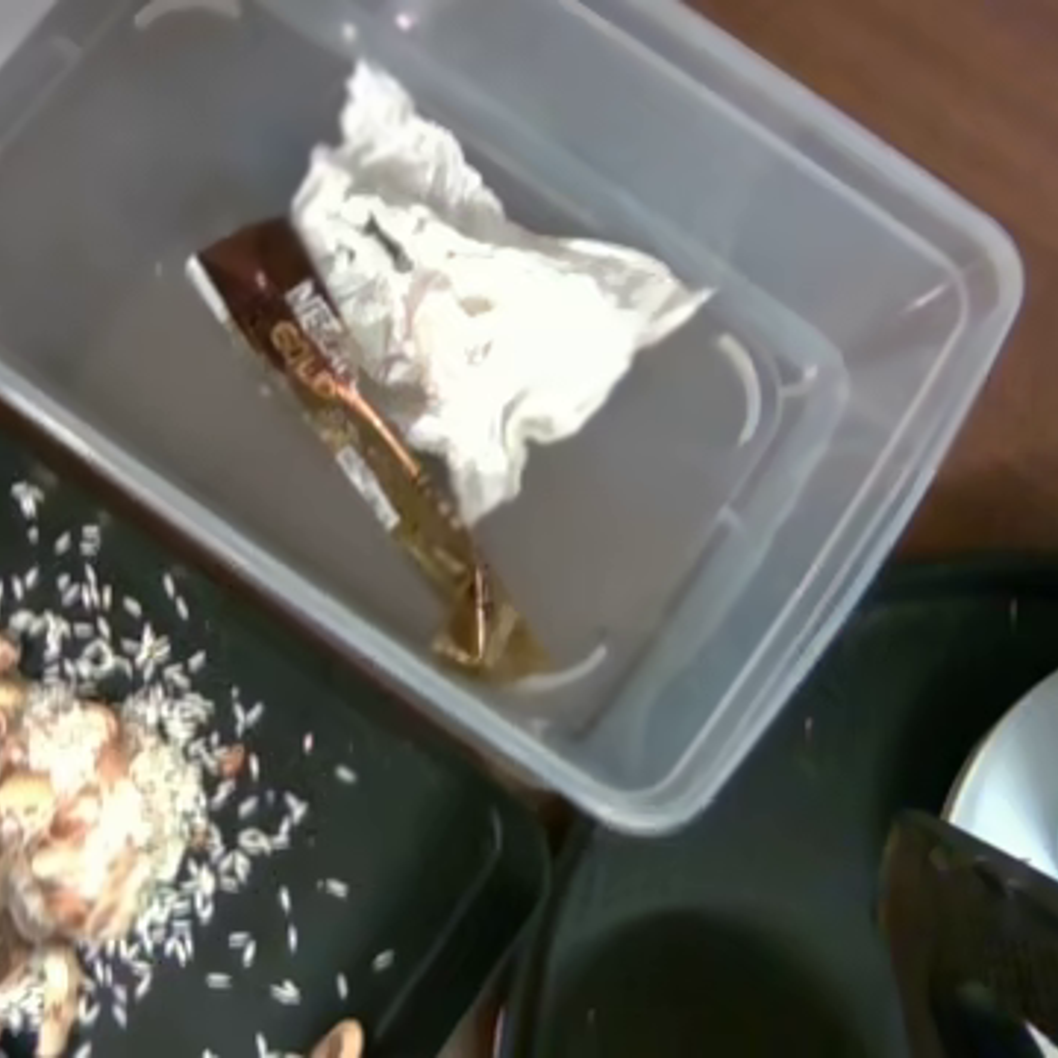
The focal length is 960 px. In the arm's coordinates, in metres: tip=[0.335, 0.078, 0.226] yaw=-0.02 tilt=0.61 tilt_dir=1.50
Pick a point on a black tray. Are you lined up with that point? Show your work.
Black tray: pixel (703, 938)
Where the gripper would land if it went straight down: (392, 739)
Error right in the image ~ 0.106 m
Error up in the image ~ -0.066 m
Image right, in the arm's axes = (cos(yaw), sin(yaw)) = (cos(-0.02), sin(-0.02)) = (1.000, -0.020)
Image up, in the arm's axes = (-sin(yaw), cos(yaw)) = (0.020, 1.000)
Move = error right * image right + error up * image up = 0.106 * (1.000, -0.020) + (-0.066) * (0.020, 1.000) = (0.105, -0.068) m
Goal = tip + move = (0.335, 0.078) + (0.105, -0.068) = (0.440, 0.010) m
Distance to move = sqrt(0.105**2 + (-0.068)**2) = 0.125 m
Lined up (within 0.02 m)? 0.125 >= 0.02, so no
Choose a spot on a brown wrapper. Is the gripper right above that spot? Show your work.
Brown wrapper: pixel (254, 265)
Where the gripper would land if it went straight down: (392, 739)
Error right in the image ~ -0.047 m
Error up in the image ~ 0.151 m
Image right, in the arm's axes = (cos(yaw), sin(yaw)) = (cos(-0.02), sin(-0.02)) = (1.000, -0.020)
Image up, in the arm's axes = (-sin(yaw), cos(yaw)) = (0.020, 1.000)
Move = error right * image right + error up * image up = -0.047 * (1.000, -0.020) + 0.151 * (0.020, 1.000) = (-0.044, 0.152) m
Goal = tip + move = (0.335, 0.078) + (-0.044, 0.152) = (0.291, 0.230) m
Distance to move = sqrt((-0.044)**2 + 0.152**2) = 0.158 m
Lined up (within 0.02 m)? 0.158 >= 0.02, so no
